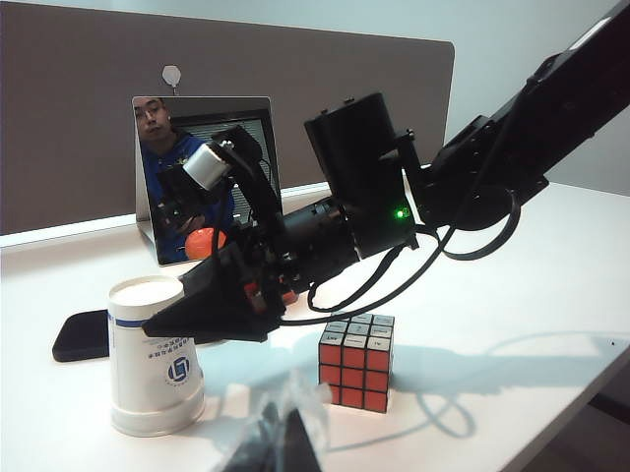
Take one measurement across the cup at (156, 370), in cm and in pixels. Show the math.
Actual size ≈ 11.9 cm
Endpoints: (153, 276), (159, 435)
Size in the image = √((159 - 153)² + (435 - 276)²) = 159 px
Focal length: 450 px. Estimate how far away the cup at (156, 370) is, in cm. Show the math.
Depth = focal length × actual size / size in the image = 450 × 11.9 / 159 = 33.7 cm
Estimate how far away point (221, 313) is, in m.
0.292
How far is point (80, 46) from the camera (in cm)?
65.8
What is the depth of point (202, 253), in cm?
65.2
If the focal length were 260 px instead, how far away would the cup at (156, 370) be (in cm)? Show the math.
Depth = focal length × actual size / size in the image = 260 × 11.9 / 159 = 19.5 cm
